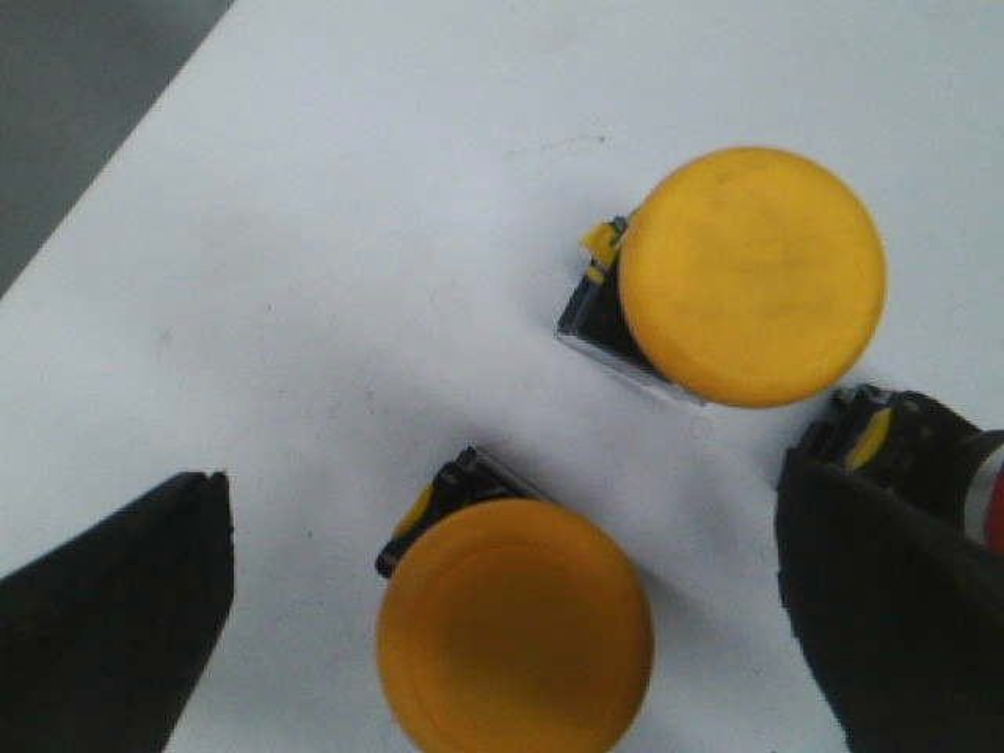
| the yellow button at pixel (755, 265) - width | 0.038 meters |
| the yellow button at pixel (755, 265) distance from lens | 0.111 meters |
